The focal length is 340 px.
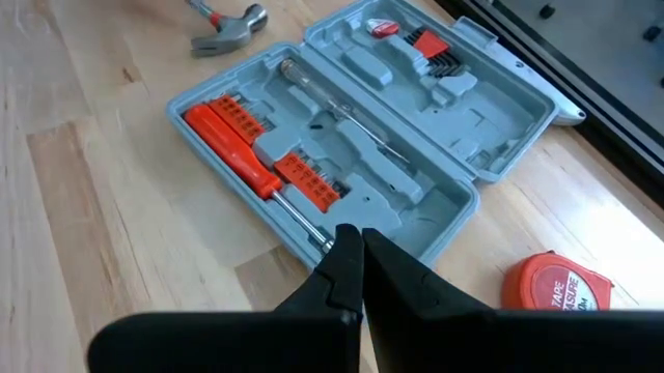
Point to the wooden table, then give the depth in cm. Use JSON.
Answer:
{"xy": [94, 208], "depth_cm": 22.0}

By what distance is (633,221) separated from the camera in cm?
26.8

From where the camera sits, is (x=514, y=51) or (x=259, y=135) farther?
(x=514, y=51)

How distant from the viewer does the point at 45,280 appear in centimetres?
19.6

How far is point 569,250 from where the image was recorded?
24.8cm

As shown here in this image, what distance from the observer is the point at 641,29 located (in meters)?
1.904

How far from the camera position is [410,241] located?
227mm

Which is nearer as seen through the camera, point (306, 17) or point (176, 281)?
point (176, 281)

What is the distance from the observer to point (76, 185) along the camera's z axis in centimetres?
22.5

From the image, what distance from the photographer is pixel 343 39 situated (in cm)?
31.8

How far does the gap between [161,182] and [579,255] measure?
0.307 m

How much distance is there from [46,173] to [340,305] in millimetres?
260

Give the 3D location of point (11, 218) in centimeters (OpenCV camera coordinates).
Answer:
(-20.2, 1.9, 21.0)

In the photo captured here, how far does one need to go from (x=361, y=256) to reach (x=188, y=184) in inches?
7.41

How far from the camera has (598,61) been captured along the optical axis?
5.631 feet

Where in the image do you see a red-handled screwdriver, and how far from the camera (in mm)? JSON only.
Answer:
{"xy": [244, 155], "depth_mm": 231}

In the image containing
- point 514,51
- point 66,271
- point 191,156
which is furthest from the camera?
point 514,51

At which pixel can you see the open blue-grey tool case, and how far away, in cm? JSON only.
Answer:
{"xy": [363, 136], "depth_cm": 25.6}

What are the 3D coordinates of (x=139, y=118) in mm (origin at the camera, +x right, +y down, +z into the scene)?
(-148, -53, 257)

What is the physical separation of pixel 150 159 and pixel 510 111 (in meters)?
0.300
